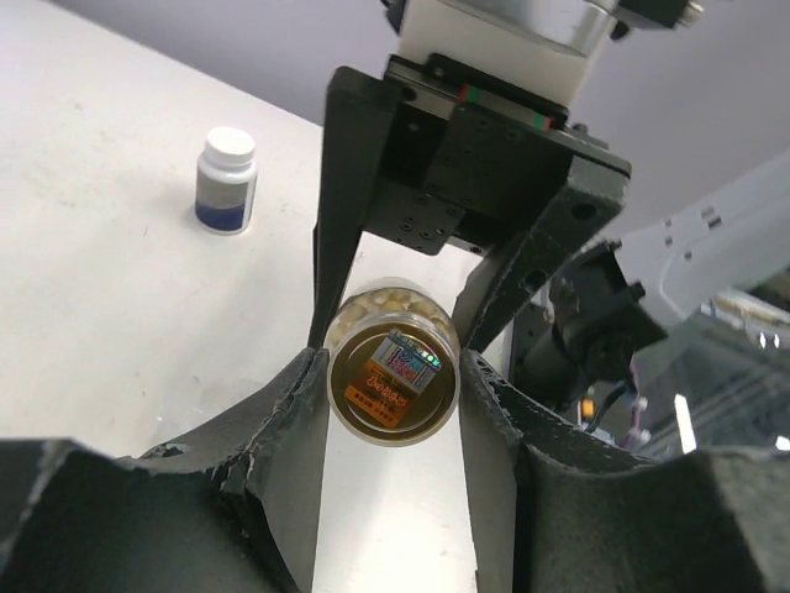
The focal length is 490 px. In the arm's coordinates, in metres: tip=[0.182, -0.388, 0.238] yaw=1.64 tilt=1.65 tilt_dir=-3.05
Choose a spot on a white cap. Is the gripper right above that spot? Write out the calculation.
White cap: at (231, 143)
Going straight down, the gripper lands at: (395, 359)
Offset right in the picture ≈ -0.109 m
Offset up in the picture ≈ 0.280 m
Picture right, in the arm's axes = (cos(yaw), sin(yaw)) = (cos(1.64), sin(1.64)) = (-0.069, 0.998)
Picture up, in the arm's axes = (-sin(yaw), cos(yaw)) = (-0.998, -0.069)
Move = offset right × picture right + offset up × picture up = -0.109 × (-0.069, 0.998) + 0.280 × (-0.998, -0.069) = (-0.272, -0.128) m
New position = tip + move = (0.182, -0.388) + (-0.272, -0.128) = (-0.090, -0.516) m
Distance to move = √((-0.272)² + (-0.128)²) = 0.301 m
Lined up (within 0.02 m)? 0.301 ≥ 0.02, so no
